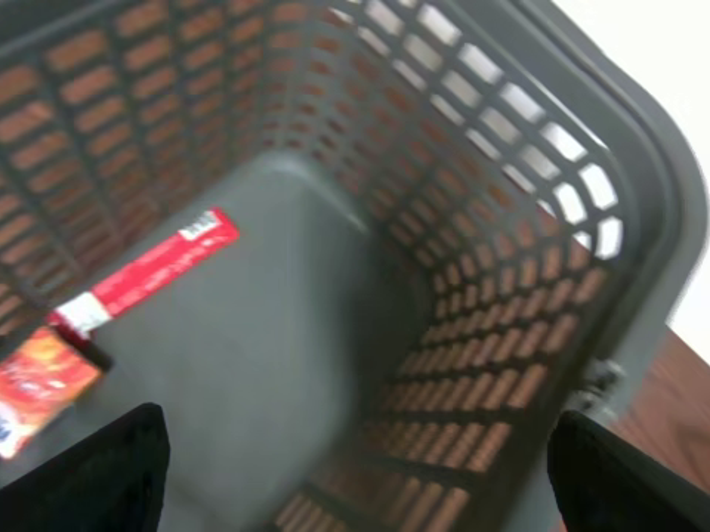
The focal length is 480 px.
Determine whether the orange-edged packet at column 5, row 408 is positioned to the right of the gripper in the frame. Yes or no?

No.

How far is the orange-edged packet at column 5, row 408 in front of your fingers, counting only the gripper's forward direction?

16.7 cm along the approach axis.

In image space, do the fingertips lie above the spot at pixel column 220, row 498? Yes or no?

Yes.

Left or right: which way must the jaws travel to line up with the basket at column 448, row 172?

right

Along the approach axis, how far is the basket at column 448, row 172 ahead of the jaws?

Roughly 28.6 cm.

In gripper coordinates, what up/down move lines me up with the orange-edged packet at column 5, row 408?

Go 14.9 cm down.

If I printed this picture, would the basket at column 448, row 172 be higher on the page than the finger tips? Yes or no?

Yes.

